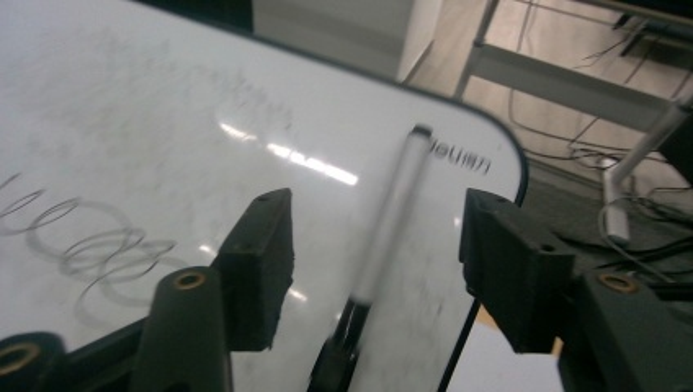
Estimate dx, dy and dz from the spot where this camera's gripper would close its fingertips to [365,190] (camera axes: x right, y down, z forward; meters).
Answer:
(0.000, -0.009, 0.045)

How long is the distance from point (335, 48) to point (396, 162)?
1738 mm

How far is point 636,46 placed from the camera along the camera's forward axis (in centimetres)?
225.4

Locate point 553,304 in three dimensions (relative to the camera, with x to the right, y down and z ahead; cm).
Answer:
(4.1, 2.2, 7.0)

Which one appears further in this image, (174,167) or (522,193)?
(174,167)

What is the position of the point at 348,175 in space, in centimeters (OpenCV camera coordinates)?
(0.1, -0.9, 15.9)

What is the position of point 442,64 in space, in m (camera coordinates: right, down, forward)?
(0.558, -0.761, 2.057)

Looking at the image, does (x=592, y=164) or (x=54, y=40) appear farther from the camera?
(x=592, y=164)

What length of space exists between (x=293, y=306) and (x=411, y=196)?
71 millimetres

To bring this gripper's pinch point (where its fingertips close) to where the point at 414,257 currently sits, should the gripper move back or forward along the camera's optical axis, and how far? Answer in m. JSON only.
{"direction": "forward", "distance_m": 0.038}

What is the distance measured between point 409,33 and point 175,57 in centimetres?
163.7

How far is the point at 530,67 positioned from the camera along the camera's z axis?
137.8cm

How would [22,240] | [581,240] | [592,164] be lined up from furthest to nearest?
1. [592,164]
2. [581,240]
3. [22,240]

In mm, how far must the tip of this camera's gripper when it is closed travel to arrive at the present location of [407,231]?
45

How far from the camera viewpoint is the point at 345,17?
1.62 m

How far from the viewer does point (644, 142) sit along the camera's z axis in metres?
1.41

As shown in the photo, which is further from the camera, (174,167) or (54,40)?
(54,40)

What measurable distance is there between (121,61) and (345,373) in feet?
0.63

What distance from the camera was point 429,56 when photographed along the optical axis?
210.8cm

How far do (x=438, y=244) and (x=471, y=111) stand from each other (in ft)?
0.19

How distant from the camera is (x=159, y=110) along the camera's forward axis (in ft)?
0.59

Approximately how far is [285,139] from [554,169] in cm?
171.1

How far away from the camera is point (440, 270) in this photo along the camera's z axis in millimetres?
148

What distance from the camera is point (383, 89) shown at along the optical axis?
0.16 metres

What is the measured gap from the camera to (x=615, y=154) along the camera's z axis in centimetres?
169.9

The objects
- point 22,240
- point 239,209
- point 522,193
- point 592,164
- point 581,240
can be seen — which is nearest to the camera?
point 522,193

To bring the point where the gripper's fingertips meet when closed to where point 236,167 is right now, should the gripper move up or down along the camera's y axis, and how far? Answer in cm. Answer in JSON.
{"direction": "up", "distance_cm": 2.0}
